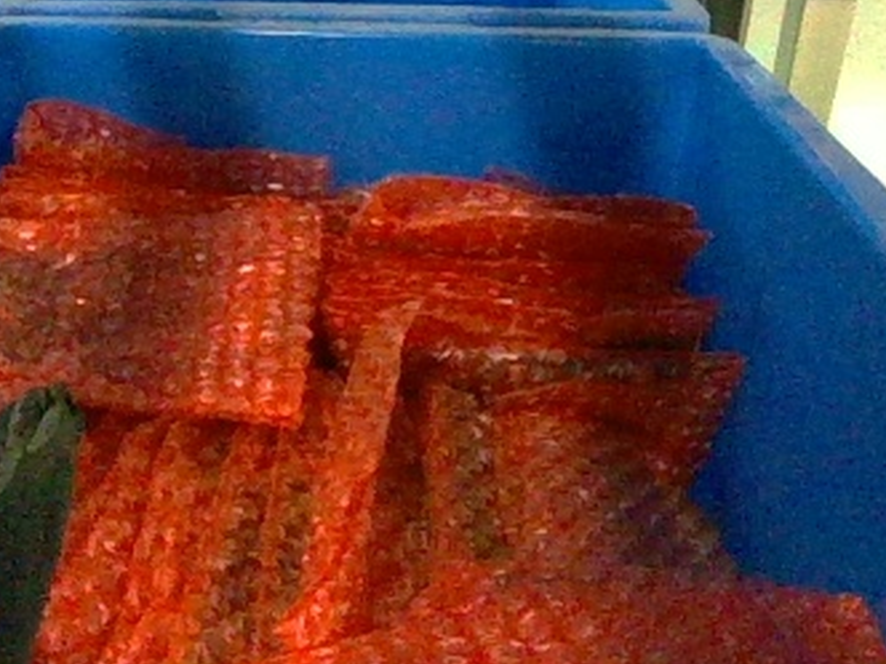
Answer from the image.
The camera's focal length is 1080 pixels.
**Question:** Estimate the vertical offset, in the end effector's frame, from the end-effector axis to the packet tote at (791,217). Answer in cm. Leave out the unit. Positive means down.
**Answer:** 10.9

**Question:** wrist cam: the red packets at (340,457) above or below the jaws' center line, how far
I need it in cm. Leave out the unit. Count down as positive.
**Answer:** 15.8

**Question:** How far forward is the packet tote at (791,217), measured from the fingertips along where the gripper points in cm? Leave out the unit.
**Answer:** 21.6

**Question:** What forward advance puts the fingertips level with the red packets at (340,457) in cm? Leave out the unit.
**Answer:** 15.8

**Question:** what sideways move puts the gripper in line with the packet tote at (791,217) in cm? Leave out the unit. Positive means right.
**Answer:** 11.0

